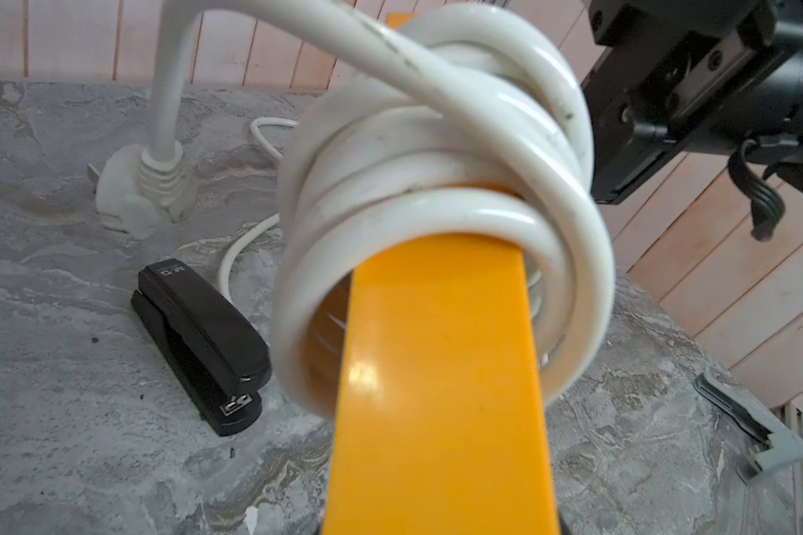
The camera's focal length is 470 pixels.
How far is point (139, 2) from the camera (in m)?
0.422
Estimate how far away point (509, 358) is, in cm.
6.5
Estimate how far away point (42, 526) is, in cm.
20.2
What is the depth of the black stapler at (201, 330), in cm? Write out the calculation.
Physical span ≈ 10.5 cm
Opposite edges: (158, 262), (257, 417)
Span in pixels = √((257 − 158)² + (417 − 262)²) = 184 px
Distance from the camera = focal length × physical span / span in pixels = 470 × 10.5 / 184 = 26.8 cm
